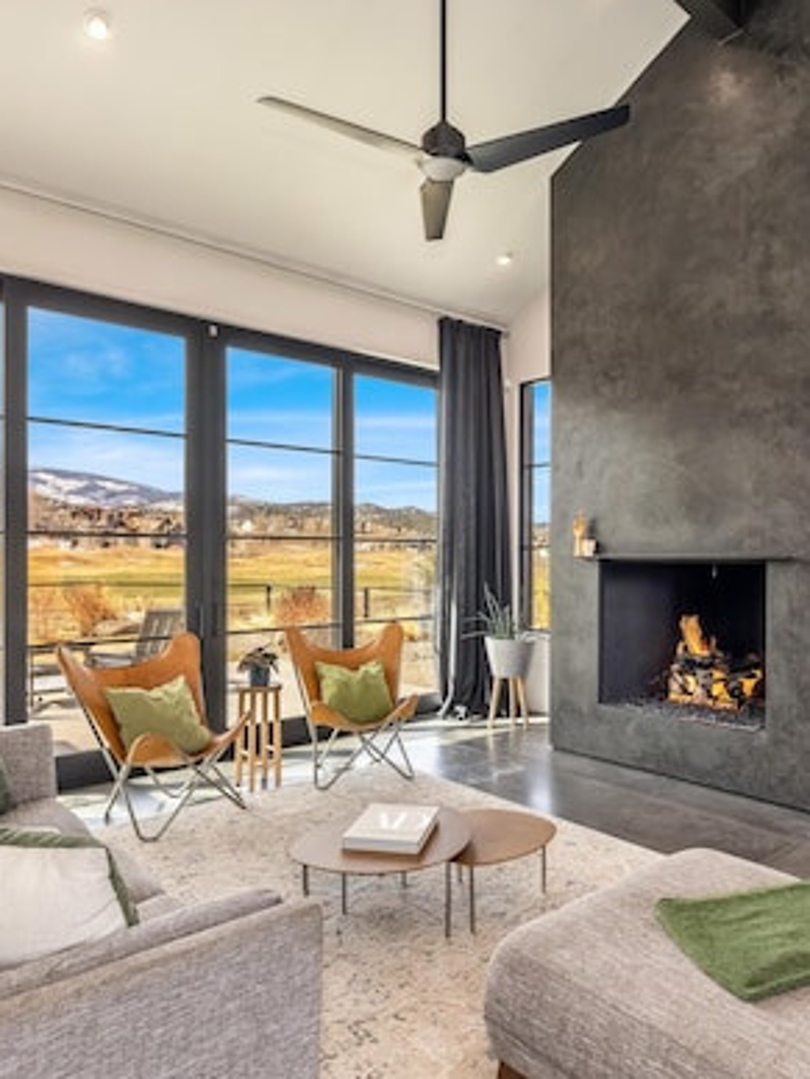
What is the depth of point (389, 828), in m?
2.695
